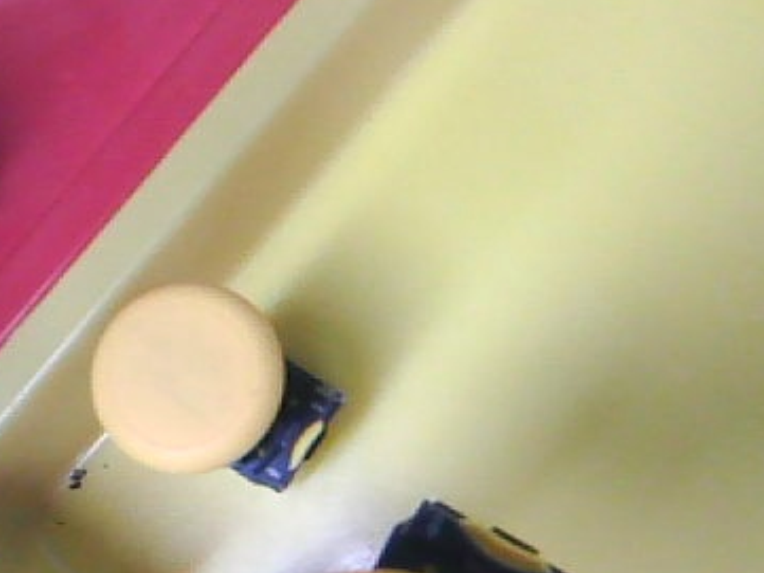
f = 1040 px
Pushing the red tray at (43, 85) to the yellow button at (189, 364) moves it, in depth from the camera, closer
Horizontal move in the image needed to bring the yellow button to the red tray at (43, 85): left.
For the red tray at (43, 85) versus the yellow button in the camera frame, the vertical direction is up.
